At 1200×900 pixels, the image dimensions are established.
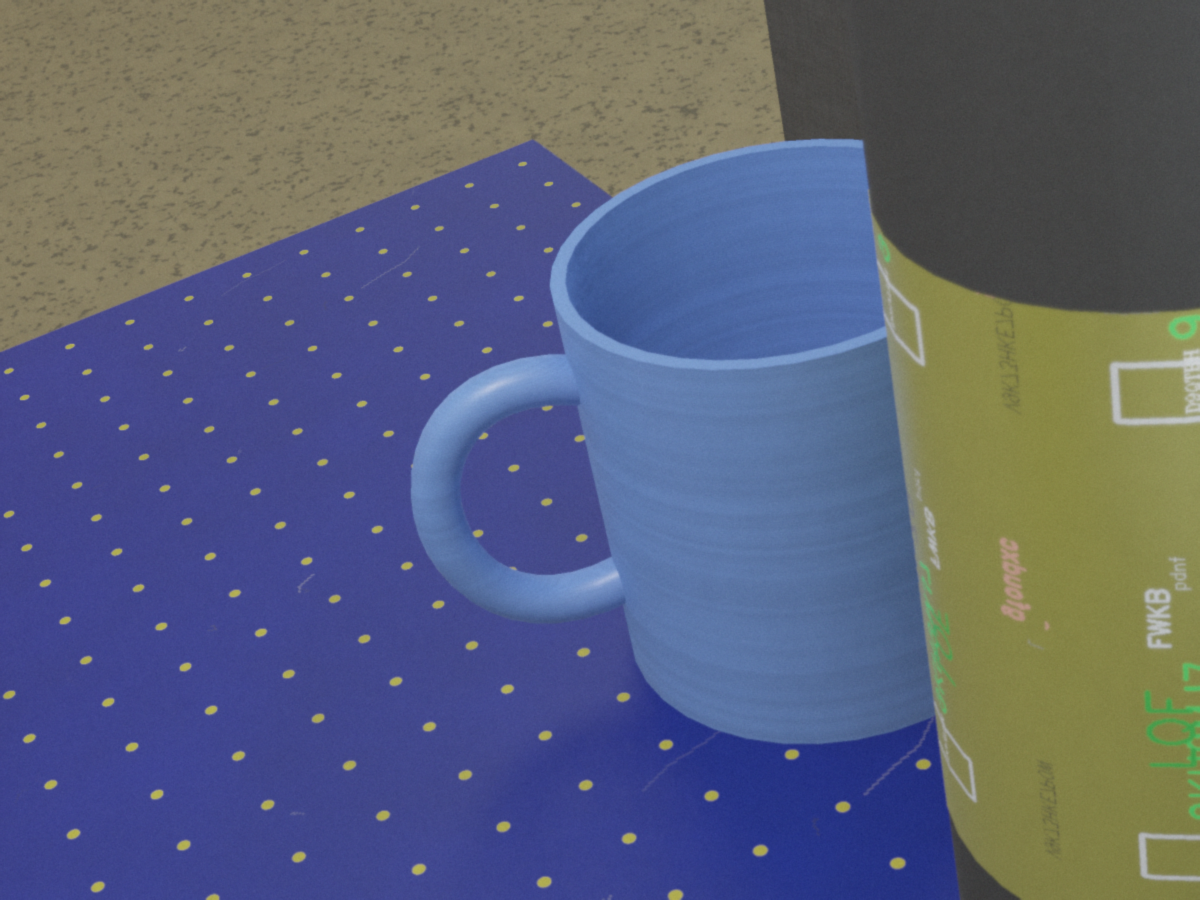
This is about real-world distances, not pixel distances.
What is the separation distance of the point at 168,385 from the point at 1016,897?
329 mm

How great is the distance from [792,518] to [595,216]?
0.080m

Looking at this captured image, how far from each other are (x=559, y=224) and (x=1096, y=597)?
0.361 m

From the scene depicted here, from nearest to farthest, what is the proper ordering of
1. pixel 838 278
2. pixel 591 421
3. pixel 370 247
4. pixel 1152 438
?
pixel 1152 438 < pixel 591 421 < pixel 838 278 < pixel 370 247

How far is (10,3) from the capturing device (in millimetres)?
3095

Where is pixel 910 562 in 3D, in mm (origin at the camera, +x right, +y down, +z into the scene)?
(58, 21, 401)

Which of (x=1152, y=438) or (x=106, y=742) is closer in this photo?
(x=1152, y=438)

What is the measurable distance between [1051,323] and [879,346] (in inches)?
4.53

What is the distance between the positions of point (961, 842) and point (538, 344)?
0.256 m

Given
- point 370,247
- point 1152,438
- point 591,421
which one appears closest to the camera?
point 1152,438

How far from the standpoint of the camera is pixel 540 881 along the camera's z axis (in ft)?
1.331

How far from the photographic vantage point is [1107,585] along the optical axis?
0.279m

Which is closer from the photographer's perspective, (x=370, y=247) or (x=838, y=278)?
(x=838, y=278)

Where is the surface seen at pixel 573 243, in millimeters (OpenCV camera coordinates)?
(-5, -41, 423)

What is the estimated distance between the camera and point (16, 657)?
496mm

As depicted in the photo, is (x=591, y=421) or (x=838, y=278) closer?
(x=591, y=421)

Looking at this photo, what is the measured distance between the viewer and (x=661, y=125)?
2368 mm

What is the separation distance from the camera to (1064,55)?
23.8 centimetres

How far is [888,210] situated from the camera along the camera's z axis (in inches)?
10.82

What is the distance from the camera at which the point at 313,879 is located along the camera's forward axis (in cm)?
41.8

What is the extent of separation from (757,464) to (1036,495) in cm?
11.3

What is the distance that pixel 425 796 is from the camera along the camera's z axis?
43.1 centimetres

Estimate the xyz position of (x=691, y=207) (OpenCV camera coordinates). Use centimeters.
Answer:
(1.9, -5.1, 44.5)
